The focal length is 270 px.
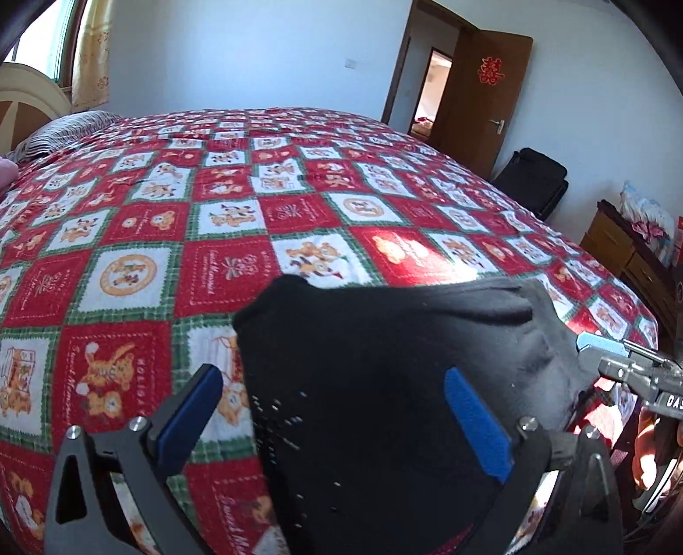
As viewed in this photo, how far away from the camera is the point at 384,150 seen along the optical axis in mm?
676

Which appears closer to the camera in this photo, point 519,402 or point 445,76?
point 519,402

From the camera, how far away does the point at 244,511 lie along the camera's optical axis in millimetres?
83

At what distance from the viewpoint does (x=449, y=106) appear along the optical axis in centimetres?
234.9

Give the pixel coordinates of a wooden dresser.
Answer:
(634, 258)

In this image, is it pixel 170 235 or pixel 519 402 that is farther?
pixel 170 235

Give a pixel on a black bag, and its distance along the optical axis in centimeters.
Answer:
(537, 179), 165.6 centimeters

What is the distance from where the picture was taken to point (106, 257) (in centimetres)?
17.0

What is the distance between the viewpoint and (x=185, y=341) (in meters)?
0.144

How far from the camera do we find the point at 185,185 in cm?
31.6

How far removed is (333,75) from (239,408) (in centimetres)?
251.6

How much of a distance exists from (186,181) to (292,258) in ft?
0.788

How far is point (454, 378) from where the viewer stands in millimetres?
99

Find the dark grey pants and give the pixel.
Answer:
(384, 363)

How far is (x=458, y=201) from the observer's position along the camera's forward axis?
50.0 cm

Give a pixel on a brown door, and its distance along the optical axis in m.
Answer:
(480, 92), 1.923 m

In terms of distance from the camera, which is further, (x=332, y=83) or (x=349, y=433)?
(x=332, y=83)

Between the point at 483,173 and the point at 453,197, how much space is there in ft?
7.269

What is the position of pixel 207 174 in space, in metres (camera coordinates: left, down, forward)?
(0.206, -0.162, 0.358)

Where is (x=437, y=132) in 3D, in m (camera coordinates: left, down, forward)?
(-1.113, -1.677, 2.627)

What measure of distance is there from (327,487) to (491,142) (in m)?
2.776
